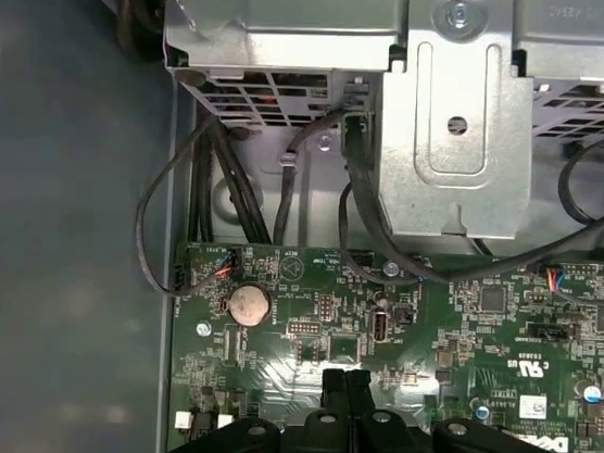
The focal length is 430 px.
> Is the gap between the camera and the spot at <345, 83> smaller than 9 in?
yes
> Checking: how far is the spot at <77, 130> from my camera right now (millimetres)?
roughly 138 mm
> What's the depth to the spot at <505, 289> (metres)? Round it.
roughly 0.21 m
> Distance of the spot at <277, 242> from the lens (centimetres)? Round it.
roughly 23 cm
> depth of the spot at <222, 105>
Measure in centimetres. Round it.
roughly 19 cm
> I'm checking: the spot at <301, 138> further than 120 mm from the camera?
yes
